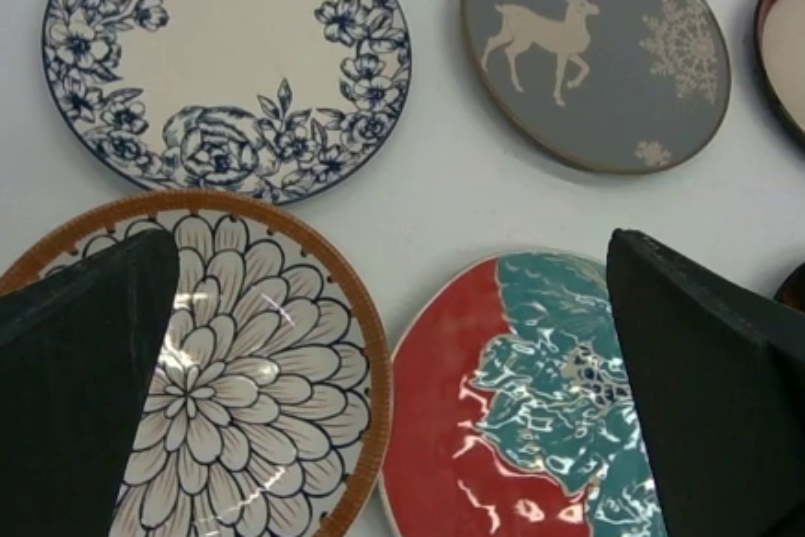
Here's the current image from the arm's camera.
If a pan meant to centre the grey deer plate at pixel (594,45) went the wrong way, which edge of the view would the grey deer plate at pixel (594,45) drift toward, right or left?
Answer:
Right
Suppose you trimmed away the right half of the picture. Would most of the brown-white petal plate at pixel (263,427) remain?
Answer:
Yes
